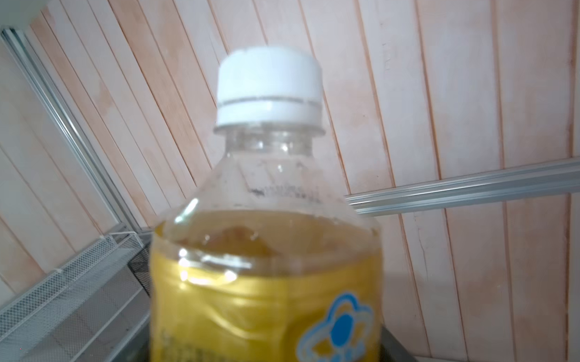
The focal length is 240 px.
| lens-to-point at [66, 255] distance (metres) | 0.520 |
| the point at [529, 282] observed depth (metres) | 0.440 |
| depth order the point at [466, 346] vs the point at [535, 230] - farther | point at [466, 346] |
